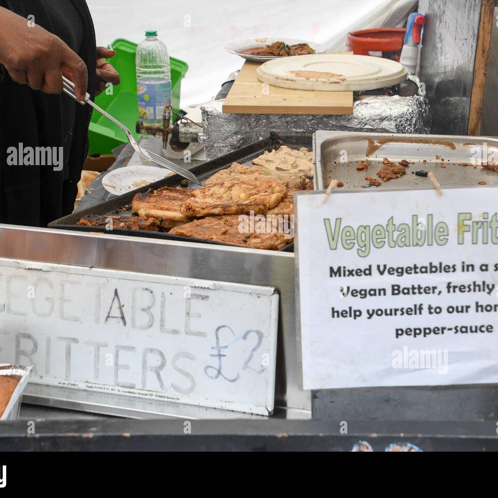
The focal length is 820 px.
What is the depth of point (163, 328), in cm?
77.1
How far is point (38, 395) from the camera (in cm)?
80.1
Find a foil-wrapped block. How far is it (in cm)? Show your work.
Location: (360, 120)
Edge pixels: (200, 136), (427, 112)
Apparent size = √((427 − 200)² + (136 − 112)²) = 228 px
Actual size ≈ 32.0 cm
Depth = focal length × actual size / apparent size = 820 × 32.0 / 228 = 115.1 cm
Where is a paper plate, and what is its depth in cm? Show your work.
Location: (331, 72)
Edge pixels: (257, 72), (406, 72)
Apparent size = 406 − 257 = 149 px
Actual size ≈ 22.1 cm
Depth = focal length × actual size / apparent size = 820 × 22.1 / 149 = 121.6 cm
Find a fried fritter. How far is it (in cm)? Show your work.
Location: (239, 231)
Edge pixels: (173, 228), (290, 234)
Apparent size = √((290 − 173)² + (234 − 228)²) = 117 px
Actual size ≈ 12.6 cm
Depth = focal length × actual size / apparent size = 820 × 12.6 / 117 = 88.3 cm
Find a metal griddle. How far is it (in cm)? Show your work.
Location: (175, 182)
Edge pixels: (47, 227), (309, 141)
Apparent size = √((309 − 47)² + (227 − 141)²) = 276 px
Actual size ≈ 36.1 cm
Depth = focal length × actual size / apparent size = 820 × 36.1 / 276 = 107.3 cm
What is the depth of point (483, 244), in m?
0.672
